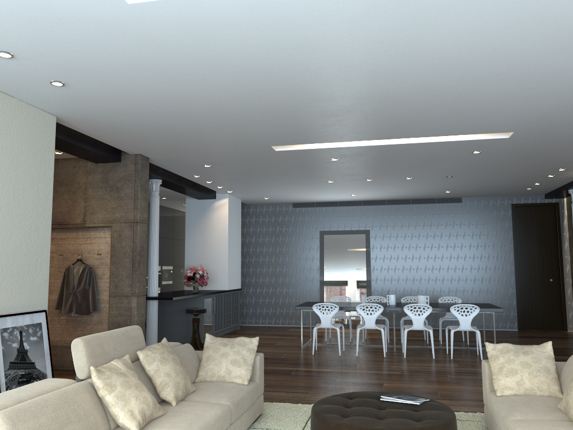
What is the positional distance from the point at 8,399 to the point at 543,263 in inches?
435

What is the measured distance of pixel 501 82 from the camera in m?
4.36

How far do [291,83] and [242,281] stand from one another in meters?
8.55

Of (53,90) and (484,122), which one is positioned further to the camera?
(484,122)

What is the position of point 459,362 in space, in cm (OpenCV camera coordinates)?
(253, 216, 728)

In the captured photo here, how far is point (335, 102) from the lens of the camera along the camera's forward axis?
485 centimetres

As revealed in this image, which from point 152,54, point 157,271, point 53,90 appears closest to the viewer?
point 152,54

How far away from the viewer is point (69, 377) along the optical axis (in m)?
6.41

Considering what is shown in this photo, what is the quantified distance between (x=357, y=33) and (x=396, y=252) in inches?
344

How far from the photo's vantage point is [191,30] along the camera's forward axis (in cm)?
337

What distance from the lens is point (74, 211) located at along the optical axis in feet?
23.3

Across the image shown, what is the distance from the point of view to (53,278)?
717 centimetres

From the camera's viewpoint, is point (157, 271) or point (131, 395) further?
point (157, 271)

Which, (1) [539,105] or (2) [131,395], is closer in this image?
(2) [131,395]

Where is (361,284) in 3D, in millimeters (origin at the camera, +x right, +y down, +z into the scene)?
(1760, 1629, 11607)

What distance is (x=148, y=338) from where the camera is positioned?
8.10 metres

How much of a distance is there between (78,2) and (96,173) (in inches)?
172

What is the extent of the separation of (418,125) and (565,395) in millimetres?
3227

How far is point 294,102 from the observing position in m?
4.84

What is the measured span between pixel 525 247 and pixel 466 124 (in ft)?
22.0

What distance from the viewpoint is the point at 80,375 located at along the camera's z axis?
3171mm

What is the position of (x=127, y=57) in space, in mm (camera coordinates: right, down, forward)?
(-1221, -1204, 3807)

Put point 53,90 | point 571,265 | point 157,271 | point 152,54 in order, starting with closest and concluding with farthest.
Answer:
point 152,54 → point 53,90 → point 157,271 → point 571,265
